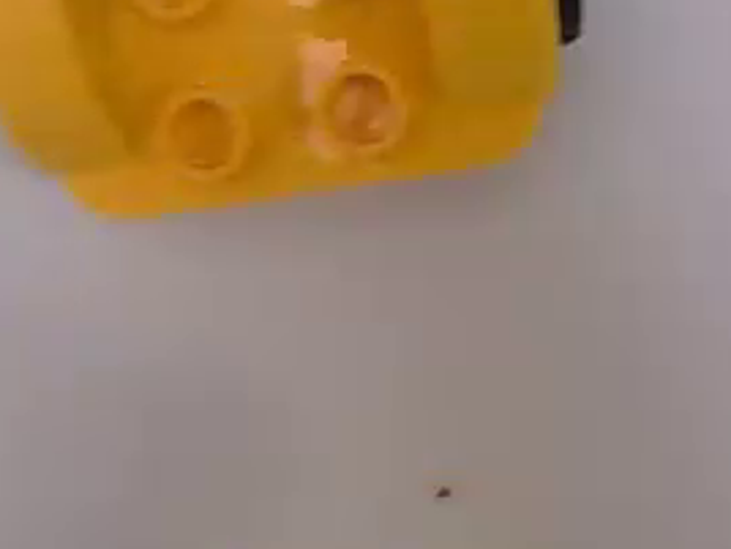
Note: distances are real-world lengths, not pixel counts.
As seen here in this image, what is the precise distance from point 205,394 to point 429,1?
63mm

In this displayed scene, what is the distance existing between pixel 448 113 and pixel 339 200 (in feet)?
0.093

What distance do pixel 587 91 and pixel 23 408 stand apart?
82 millimetres

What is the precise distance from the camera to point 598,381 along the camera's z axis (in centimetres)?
13.1

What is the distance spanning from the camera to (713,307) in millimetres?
127

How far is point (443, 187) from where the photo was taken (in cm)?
12.8

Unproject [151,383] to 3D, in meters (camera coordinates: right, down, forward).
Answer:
(-0.027, 0.014, 0.137)

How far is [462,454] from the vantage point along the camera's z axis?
0.442 ft

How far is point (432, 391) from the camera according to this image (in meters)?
0.133

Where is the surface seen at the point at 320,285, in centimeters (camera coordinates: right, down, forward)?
(-0.5, 0.1, 13.2)

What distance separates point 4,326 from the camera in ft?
0.452

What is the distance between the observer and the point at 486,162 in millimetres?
109

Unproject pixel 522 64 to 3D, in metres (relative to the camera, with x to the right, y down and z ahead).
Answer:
(0.015, -0.019, 0.099)

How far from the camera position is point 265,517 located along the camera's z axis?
0.139 metres

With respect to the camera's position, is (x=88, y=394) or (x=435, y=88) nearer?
(x=435, y=88)

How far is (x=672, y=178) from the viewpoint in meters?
0.125

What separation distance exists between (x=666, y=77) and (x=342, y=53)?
1.63 inches

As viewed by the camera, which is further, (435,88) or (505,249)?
(505,249)

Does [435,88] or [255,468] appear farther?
[255,468]
